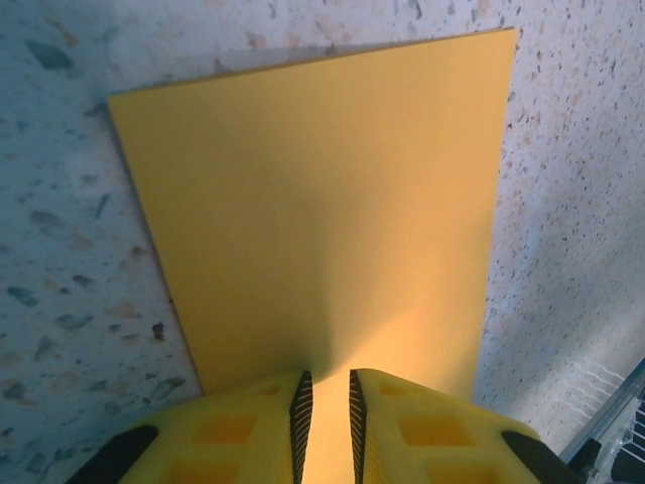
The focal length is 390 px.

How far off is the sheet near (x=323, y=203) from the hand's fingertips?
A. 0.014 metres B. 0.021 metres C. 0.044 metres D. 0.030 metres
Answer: C
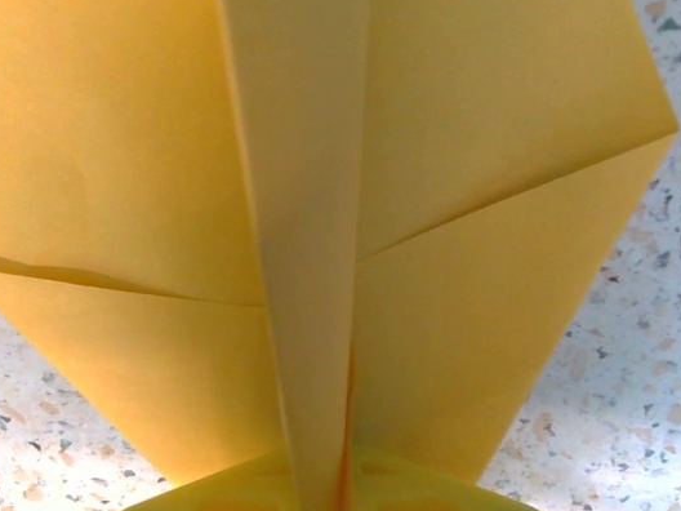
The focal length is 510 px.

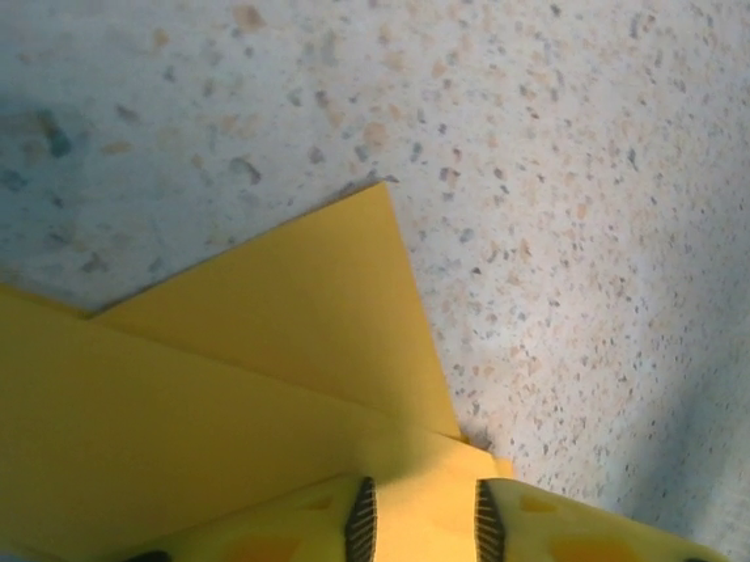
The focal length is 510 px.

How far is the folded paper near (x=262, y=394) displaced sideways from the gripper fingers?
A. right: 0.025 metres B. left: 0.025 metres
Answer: B
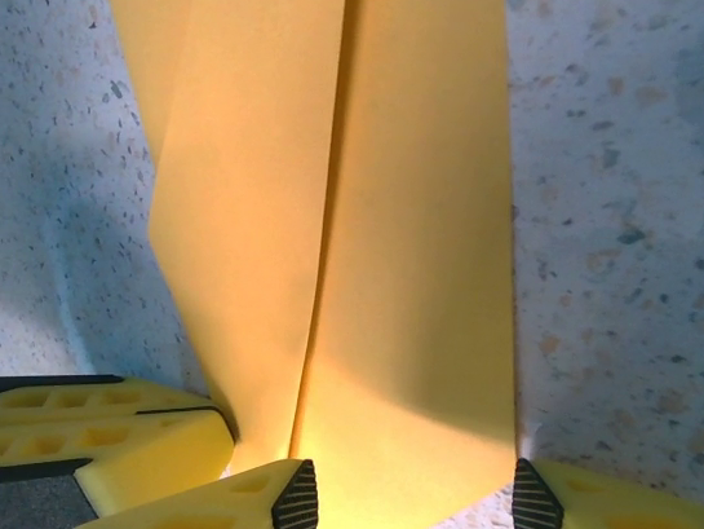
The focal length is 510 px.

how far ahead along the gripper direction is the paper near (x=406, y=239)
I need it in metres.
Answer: 0.021 metres
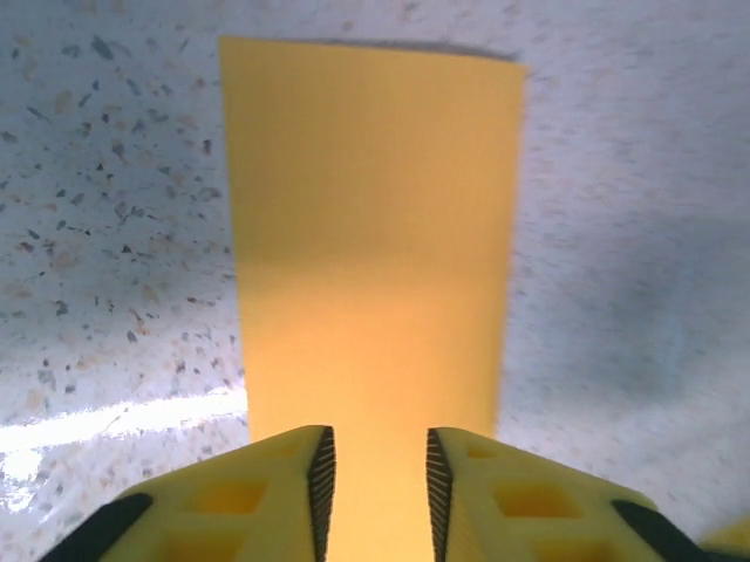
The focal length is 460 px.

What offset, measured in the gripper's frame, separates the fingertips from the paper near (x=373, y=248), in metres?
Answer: left: 0.003 metres, then up: 0.016 metres, then forward: 0.066 metres
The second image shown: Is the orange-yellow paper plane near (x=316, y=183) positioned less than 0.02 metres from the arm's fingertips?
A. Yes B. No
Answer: B
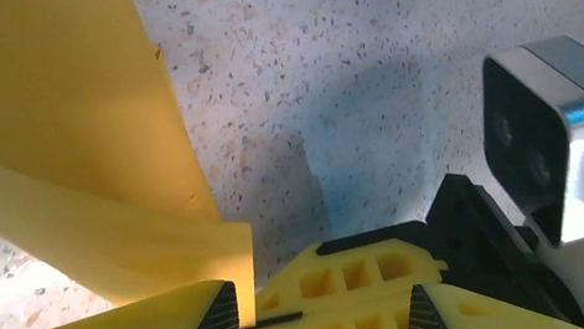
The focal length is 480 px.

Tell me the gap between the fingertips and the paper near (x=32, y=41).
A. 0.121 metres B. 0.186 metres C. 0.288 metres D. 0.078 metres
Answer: D
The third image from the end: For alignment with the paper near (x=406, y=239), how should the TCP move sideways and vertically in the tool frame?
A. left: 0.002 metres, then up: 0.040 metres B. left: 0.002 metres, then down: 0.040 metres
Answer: A
